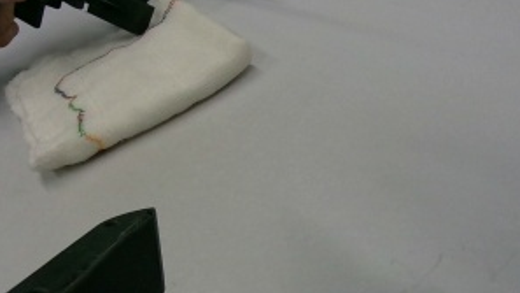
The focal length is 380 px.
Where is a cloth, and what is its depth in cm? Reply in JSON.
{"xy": [95, 93], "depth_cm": 23.6}
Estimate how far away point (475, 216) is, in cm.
14.8
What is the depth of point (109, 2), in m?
0.266
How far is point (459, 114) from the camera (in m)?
0.183
